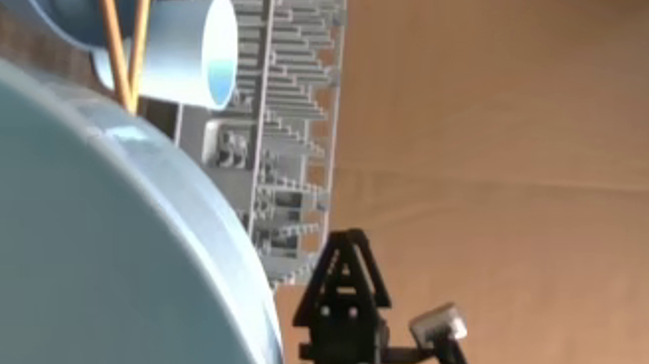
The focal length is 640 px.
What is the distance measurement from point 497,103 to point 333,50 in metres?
0.309

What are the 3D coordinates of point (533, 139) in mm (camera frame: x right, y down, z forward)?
(344, -71, 1091)

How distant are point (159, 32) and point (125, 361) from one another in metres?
0.307

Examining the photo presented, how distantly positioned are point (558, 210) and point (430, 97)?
282 mm

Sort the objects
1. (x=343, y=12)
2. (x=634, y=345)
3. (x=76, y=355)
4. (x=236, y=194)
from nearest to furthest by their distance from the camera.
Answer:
(x=76, y=355)
(x=236, y=194)
(x=343, y=12)
(x=634, y=345)

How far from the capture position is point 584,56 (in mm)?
1081

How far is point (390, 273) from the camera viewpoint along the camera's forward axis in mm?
1117

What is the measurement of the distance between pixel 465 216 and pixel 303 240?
300mm

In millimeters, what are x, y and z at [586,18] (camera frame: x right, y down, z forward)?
(429, -269, 1081)

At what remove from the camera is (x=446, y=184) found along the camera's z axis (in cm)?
111.0

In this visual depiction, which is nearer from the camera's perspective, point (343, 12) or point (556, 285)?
point (343, 12)

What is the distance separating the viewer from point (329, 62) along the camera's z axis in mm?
996

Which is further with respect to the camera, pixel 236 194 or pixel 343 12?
pixel 343 12

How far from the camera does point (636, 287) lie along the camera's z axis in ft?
3.483

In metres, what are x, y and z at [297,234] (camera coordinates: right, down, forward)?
(-0.041, 0.077, 0.955)

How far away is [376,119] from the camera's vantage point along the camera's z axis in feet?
3.710

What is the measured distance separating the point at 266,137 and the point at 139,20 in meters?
0.516

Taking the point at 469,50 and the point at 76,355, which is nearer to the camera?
the point at 76,355

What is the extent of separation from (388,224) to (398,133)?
0.519ft

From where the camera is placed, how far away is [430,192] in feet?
3.652

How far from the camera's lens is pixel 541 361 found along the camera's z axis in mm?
1081

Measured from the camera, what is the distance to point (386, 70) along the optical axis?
3.713ft

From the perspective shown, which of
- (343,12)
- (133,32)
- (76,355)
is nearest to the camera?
(76,355)
